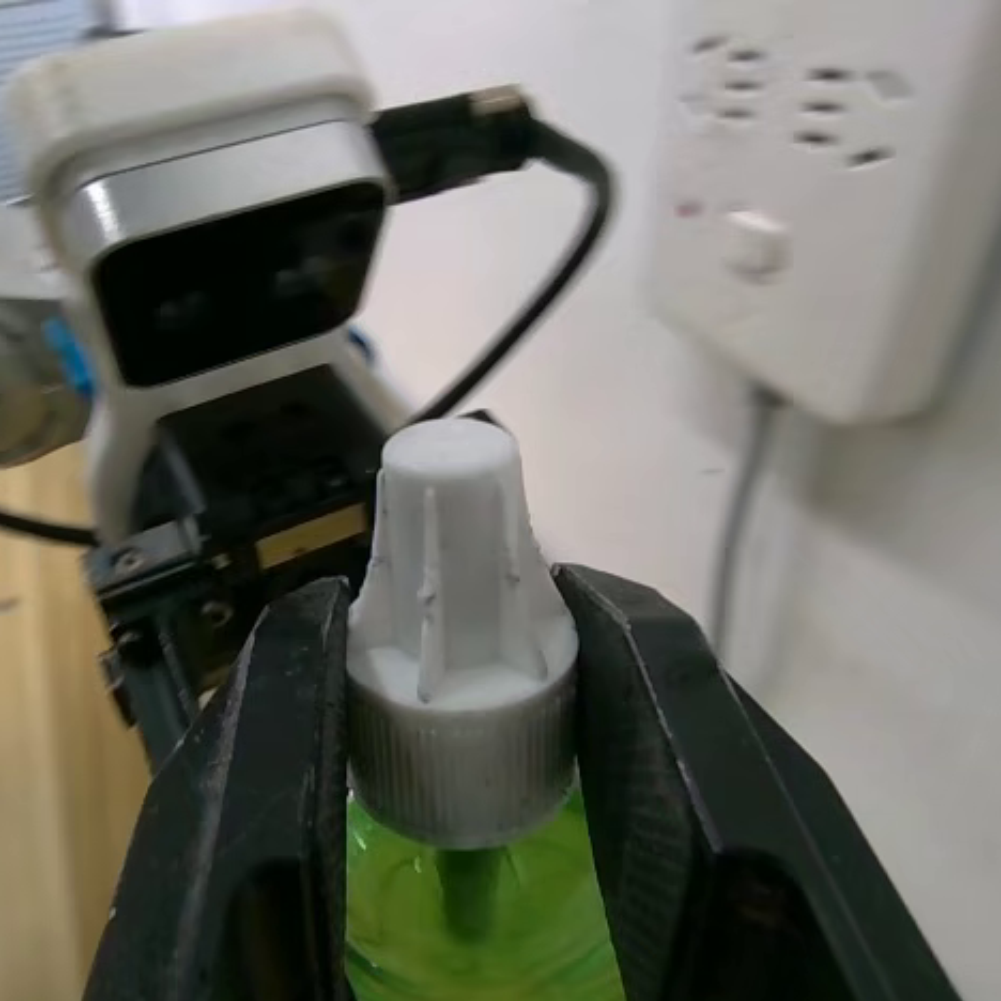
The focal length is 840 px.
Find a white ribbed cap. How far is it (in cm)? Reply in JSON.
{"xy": [460, 625], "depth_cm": 8.3}
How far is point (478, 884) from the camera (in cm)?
10.1
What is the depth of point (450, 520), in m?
0.082
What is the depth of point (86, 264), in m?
0.109
